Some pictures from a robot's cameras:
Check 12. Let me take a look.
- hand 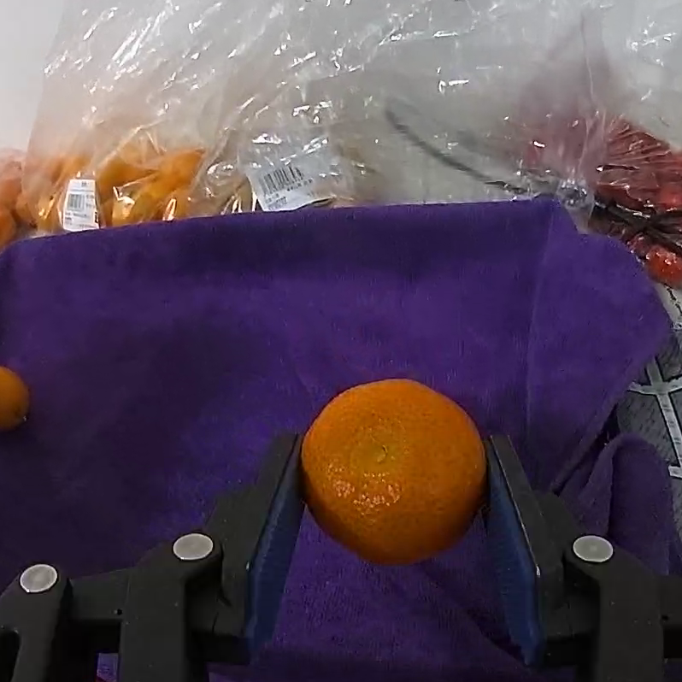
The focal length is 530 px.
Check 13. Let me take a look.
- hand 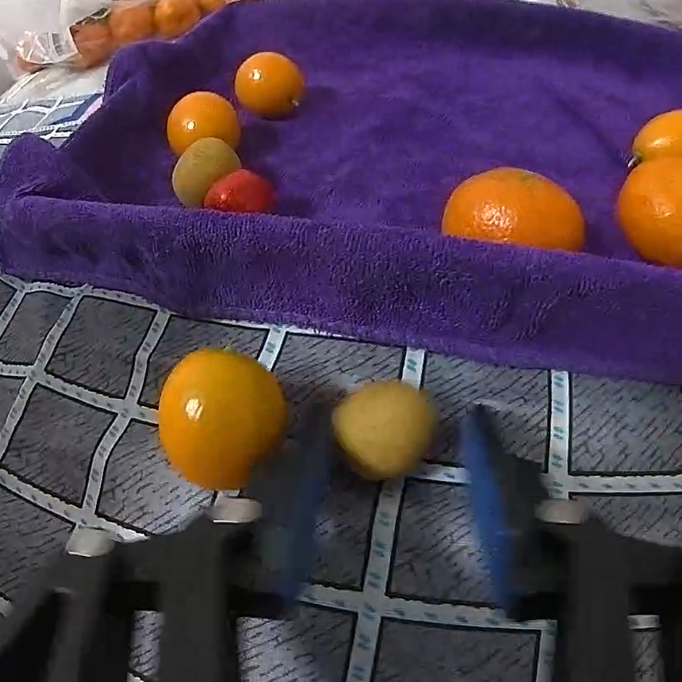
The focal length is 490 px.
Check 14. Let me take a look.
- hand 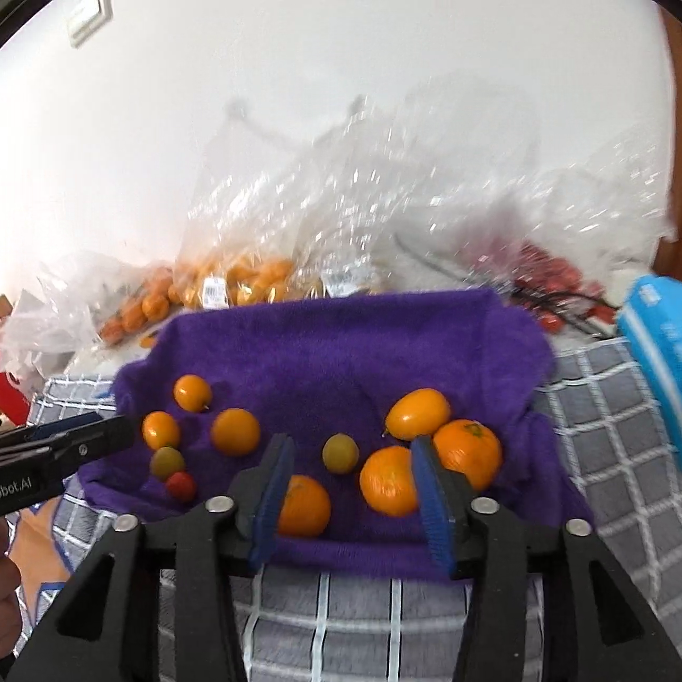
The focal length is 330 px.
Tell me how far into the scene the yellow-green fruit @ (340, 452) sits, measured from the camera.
I'd say 19.7 centimeters.
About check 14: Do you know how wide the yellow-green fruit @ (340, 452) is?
2.4 centimeters wide.
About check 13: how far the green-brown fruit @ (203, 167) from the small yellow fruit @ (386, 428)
Looks like 11.8 centimeters.
